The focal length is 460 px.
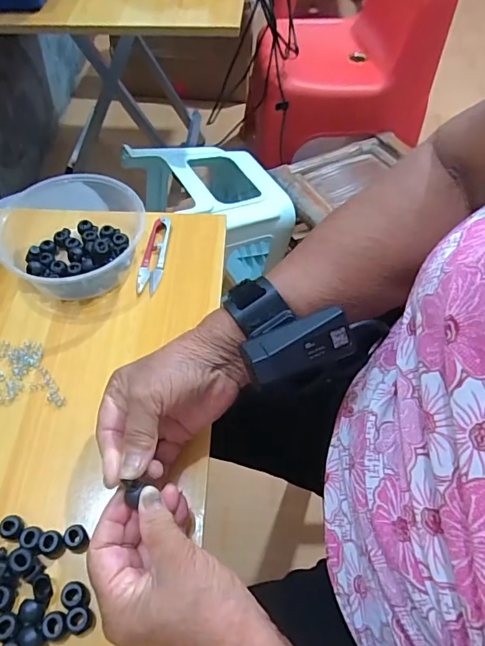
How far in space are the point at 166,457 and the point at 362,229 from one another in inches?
8.54

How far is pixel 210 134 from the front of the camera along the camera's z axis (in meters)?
1.42

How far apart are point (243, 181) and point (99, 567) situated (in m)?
0.89

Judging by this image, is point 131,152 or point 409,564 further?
point 131,152

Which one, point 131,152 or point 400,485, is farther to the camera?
point 131,152

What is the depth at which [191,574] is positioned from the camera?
254 mm

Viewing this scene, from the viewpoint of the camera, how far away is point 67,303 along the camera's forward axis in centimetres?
44.3

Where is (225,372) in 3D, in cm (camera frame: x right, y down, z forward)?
(-1.5, 3.7, 32.7)

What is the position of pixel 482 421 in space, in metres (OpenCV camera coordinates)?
(0.099, 0.043, 0.207)

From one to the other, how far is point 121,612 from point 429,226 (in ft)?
1.00

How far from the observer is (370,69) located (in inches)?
46.17

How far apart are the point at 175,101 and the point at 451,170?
117.9 cm

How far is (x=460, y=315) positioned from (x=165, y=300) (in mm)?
300

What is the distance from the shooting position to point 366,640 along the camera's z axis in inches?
11.46

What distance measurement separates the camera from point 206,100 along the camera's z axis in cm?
156.0

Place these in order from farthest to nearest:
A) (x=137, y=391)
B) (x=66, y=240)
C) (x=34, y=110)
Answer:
(x=34, y=110) → (x=66, y=240) → (x=137, y=391)

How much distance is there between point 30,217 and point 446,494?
18.68 inches

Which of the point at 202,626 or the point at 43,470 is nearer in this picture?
the point at 202,626

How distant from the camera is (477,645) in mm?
198

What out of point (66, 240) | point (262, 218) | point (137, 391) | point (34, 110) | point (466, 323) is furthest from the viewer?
point (34, 110)

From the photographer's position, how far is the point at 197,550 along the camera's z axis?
0.877 feet

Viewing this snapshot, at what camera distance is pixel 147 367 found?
1.043 feet

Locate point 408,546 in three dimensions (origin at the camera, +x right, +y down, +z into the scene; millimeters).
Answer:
(86, 120, 251)
